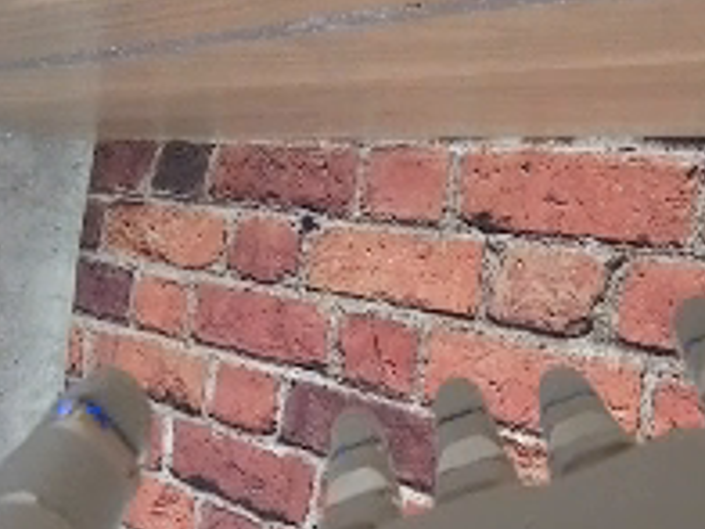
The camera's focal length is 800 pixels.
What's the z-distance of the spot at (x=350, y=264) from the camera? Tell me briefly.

It's 71.4 cm away.

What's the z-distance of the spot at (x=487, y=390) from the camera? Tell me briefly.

It's 61.9 cm away.

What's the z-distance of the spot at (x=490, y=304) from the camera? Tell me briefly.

It's 62.7 cm away.

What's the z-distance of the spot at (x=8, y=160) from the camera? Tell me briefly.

It's 97.0 cm away.

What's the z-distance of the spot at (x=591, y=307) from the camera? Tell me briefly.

It's 57.9 cm away.

